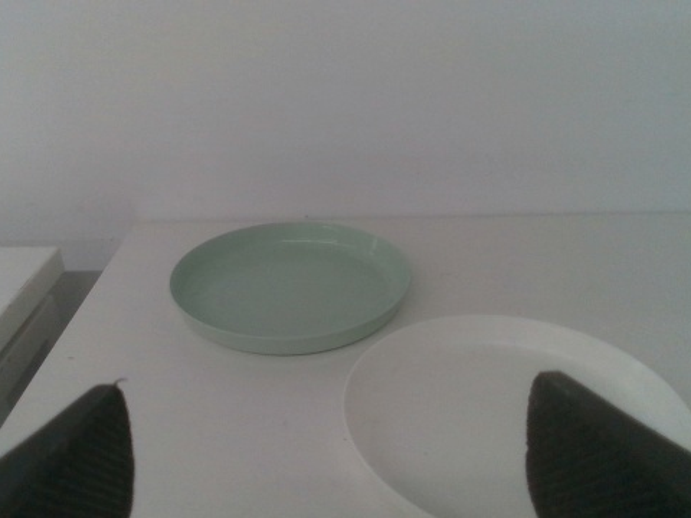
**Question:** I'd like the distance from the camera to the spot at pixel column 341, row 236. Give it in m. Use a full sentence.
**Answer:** The spot at pixel column 341, row 236 sits 0.598 m from the camera.

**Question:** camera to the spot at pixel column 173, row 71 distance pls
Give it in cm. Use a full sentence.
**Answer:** The spot at pixel column 173, row 71 lies at roughly 58.2 cm from the camera.

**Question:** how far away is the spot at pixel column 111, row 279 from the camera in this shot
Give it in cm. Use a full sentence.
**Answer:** The z-distance from the camera to the spot at pixel column 111, row 279 is 54.8 cm.

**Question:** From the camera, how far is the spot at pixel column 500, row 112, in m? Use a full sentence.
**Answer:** The spot at pixel column 500, row 112 has a depth from the camera of 0.615 m.

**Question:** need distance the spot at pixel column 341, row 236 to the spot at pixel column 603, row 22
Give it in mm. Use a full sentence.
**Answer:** The Euclidean distance from the spot at pixel column 341, row 236 to the spot at pixel column 603, row 22 measures 293 mm.

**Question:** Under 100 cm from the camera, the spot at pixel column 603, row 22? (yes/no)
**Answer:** Yes

